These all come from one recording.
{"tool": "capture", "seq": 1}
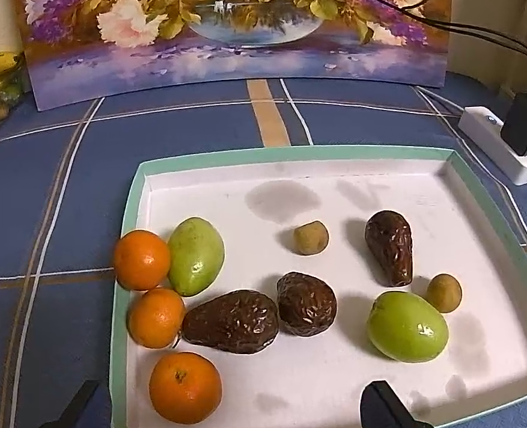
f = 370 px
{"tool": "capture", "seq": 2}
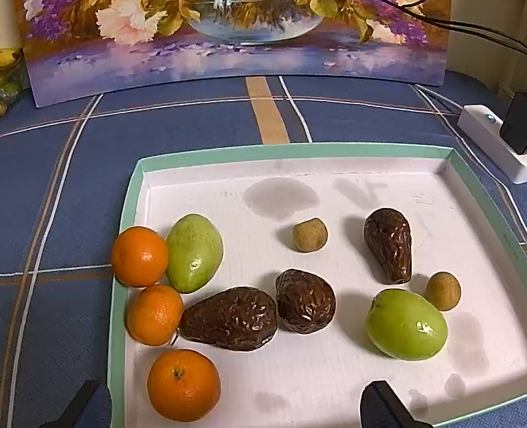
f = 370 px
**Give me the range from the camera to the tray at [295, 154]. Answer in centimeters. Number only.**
30.7

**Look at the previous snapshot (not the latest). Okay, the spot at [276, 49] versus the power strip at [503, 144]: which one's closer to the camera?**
power strip at [503, 144]

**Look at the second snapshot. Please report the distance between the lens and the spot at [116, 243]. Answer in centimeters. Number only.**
19.9

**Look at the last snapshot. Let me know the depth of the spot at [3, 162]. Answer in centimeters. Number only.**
34.1

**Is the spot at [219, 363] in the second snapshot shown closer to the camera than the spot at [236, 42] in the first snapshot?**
Yes

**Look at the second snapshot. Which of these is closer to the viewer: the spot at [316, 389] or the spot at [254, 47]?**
spot at [316, 389]

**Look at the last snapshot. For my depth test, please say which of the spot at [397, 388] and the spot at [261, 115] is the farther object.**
spot at [261, 115]

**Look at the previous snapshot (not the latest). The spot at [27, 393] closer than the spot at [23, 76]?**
Yes

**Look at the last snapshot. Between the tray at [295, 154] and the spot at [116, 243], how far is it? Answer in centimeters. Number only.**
16.8

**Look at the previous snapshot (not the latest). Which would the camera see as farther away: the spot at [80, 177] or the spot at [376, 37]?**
spot at [376, 37]

